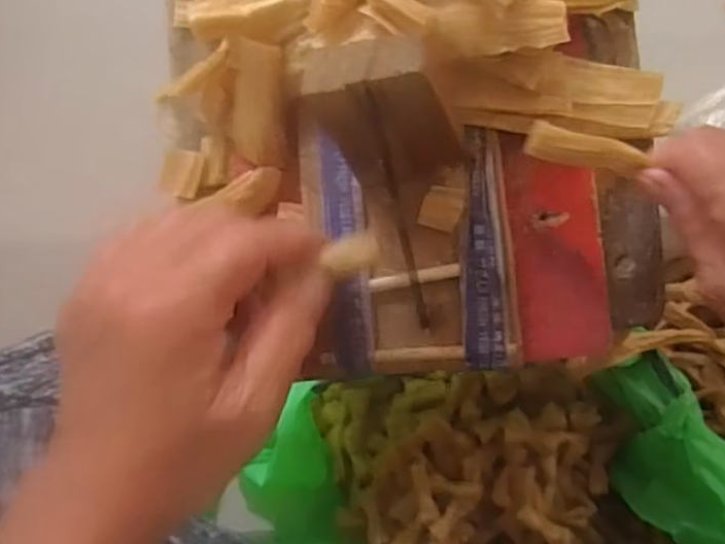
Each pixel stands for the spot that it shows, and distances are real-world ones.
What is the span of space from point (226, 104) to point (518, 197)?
0.138m

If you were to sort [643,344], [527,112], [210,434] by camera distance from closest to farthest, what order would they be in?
[210,434]
[527,112]
[643,344]

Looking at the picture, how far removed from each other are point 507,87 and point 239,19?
0.363 feet

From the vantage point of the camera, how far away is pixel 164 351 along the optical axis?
23.4 cm

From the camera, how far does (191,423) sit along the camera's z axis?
0.779ft

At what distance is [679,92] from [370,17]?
61.7 centimetres

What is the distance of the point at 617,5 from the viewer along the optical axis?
0.306m

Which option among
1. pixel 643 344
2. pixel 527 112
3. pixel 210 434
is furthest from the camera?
pixel 643 344

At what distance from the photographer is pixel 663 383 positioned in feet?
1.718

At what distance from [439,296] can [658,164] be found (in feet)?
0.347

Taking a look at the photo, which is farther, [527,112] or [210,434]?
[527,112]

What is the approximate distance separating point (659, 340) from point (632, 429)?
0.079 m

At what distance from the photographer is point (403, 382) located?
1.954 ft

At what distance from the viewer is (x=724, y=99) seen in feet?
2.018

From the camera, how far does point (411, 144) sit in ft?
0.904

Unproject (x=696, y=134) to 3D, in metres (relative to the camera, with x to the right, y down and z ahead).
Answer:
(0.130, -0.054, 0.251)

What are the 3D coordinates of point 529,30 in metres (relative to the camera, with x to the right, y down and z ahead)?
(0.068, -0.097, 0.270)

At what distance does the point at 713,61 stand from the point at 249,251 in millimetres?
678

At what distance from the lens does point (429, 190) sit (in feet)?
0.977

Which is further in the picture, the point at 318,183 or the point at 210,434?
the point at 318,183

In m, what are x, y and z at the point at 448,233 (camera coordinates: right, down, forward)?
(0.038, -0.017, 0.297)

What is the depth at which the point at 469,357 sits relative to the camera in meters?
0.286
